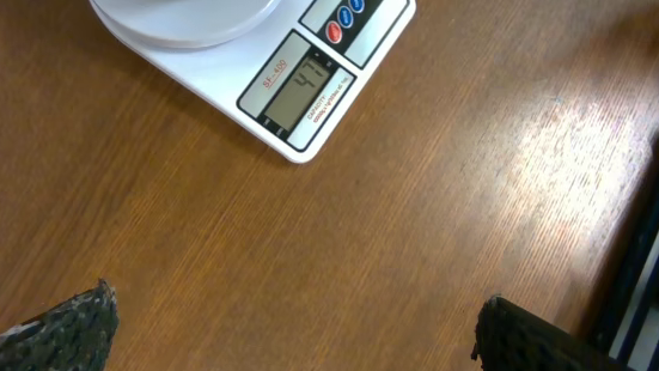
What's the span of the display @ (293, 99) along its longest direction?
0.050m

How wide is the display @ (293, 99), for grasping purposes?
0.020m

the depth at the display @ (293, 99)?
0.262m

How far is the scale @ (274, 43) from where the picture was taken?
0.263m

